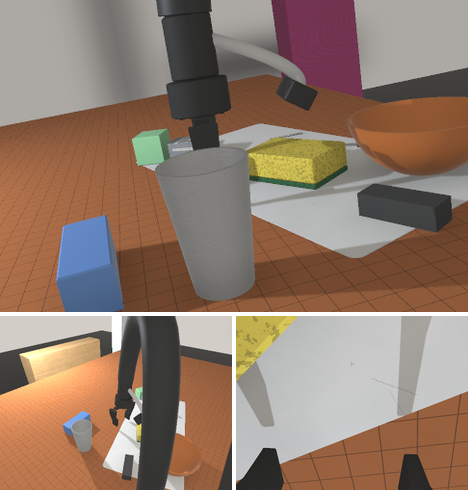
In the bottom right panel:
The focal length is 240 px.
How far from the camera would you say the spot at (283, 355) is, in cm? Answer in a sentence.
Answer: The spot at (283, 355) lies at roughly 10.4 cm from the camera.
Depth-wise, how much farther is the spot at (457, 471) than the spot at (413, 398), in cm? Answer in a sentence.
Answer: The additional distance from the camera to the spot at (457, 471), beyond the spot at (413, 398), is 3.3 cm.
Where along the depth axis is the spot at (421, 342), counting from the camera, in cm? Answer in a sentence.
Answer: From the viewpoint of this photo, the spot at (421, 342) is 10.0 cm away.
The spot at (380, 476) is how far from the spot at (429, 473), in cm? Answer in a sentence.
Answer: The estimated distance from the spot at (380, 476) to the spot at (429, 473) is 3.2 cm.
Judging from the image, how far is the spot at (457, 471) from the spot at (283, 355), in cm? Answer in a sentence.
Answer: The distance from the spot at (457, 471) to the spot at (283, 355) is 12.5 cm.
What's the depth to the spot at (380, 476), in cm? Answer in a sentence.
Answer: The spot at (380, 476) sits 15.3 cm from the camera.
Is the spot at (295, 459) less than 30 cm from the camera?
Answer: yes
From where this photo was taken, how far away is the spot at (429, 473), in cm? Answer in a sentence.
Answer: The picture puts the spot at (429, 473) at a depth of 15.1 cm.
